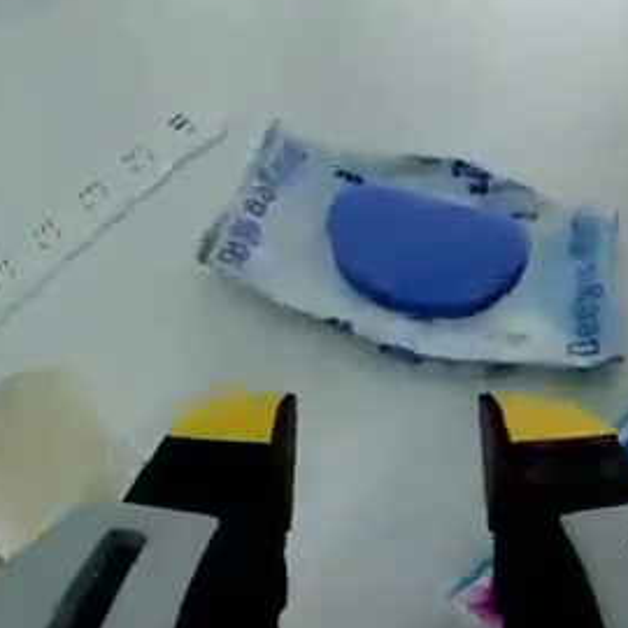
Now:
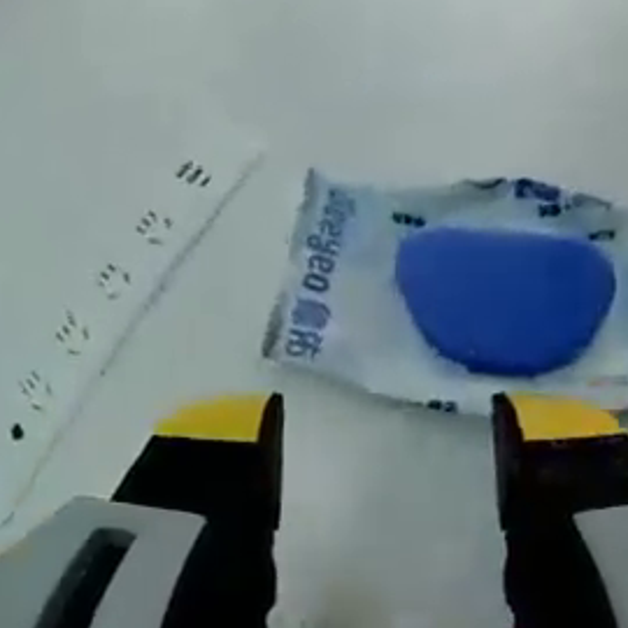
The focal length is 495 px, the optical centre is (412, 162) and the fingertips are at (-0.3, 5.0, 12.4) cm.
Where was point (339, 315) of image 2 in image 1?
[269, 236]
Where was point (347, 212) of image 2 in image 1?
[298, 161]
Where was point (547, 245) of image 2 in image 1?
[470, 216]
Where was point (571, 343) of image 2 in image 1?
[476, 298]
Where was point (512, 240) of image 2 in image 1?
[439, 207]
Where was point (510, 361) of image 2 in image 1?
[416, 303]
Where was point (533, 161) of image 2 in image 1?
[477, 152]
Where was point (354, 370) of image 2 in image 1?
[272, 283]
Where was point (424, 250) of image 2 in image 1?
[357, 202]
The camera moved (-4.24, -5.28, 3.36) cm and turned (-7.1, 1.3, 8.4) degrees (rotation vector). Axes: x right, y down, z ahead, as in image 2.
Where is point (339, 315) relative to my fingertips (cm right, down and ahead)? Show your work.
Same point in image 1: (269, 236)
Lens distortion: small
Without the rotation = (269, 236) rotated by (7.1, -1.3, -8.4) degrees = (267, 195)
Disparity in y = 195 - 315 = -120 px
Pixels from centre = 195 - 162 = 33 px
Depth = (focal length · move down - pixels from centre · move ahead) / disparity = (495 · (-5.28) - 33 · 3.36) / (-120) = (-2613.6 - 110.88) / (-120) = -2724.48 / (-120) = 22.7 cm
Right of the camera ≈ -3.5 cm
Down from the camera ≈ 7.3 cm
Offset = (right, down, depth) - fingertips = (-3.5, 7.3, 22.7) - (-0.3, 5.0, 12.4) = (-3.2, 2.3, 10.3) cm
Between the fingers? no
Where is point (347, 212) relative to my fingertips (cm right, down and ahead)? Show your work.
Same point in image 1: (298, 161)
Lens distortion: small
Without the rotation = (298, 161) rotated by (7.1, -1.3, -8.4) degrees = (282, 117)
Disparity in y = 117 - 212 = -95 px
Pixels from centre = 117 - 162 = -45 px
Depth = (focal length · move down - pixels from centre · move ahead) / disparity = (495 · (-5.28) - (-45) · 3.36) / (-95) = (-2613.6 - (-151.2)) / (-95) = -2462.4 / (-95) = 25.9 cm
Right of the camera = (x - centre x) · depth / focal length = (347 - 412) · 25.9 / 495 = -3.4 cm
Down from the camera = (y - centre y) · depth / focal length = (212 - 162) · 25.9 / 495 = 2.6 cm
Offset = (right, down, depth) - fingertips = (-3.4, 2.6, 25.9) - (-0.3, 5.0, 12.4) = (-3.1, -2.4, 13.5) cm
Between the fingers? no
